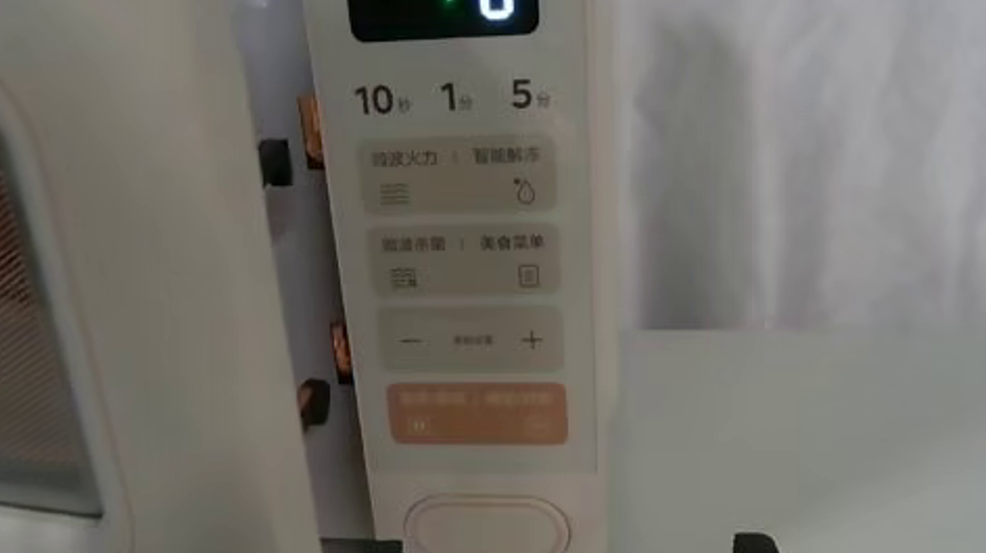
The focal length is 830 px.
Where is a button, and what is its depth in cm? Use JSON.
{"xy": [485, 531], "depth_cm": 28.6}
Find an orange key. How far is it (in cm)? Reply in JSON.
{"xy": [479, 412], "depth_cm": 26.9}
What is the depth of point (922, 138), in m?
0.557
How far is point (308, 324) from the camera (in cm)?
26.9
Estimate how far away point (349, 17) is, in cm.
22.9
